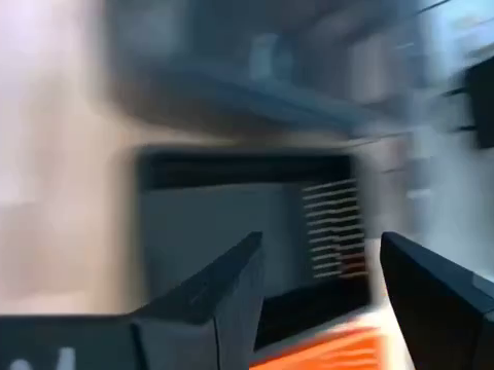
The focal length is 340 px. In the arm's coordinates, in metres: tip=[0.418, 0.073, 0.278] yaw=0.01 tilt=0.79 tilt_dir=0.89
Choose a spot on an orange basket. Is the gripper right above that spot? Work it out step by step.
Orange basket: pixel (350, 349)
Going straight down, the gripper lands at: (152, 256)
Error right in the image ≈ 0.090 m
Error up in the image ≈ -0.062 m
Image right, in the arm's axes = (cos(yaw), sin(yaw)) = (cos(0.01), sin(0.01)) = (1.000, 0.010)
Image up, in the arm's axes = (-sin(yaw), cos(yaw)) = (-0.010, 1.000)
Move = error right · image right + error up · image up = 0.090 · (1.000, 0.010) + (-0.062) · (-0.010, 1.000) = (0.091, -0.061) m
Goal = tip + move = (0.418, 0.073) + (0.091, -0.061) = (0.509, 0.012) m
Distance to move = √(0.091² + (-0.061)²) = 0.110 m
Lined up (within 0.02 m)? 0.110 ≥ 0.02, so no
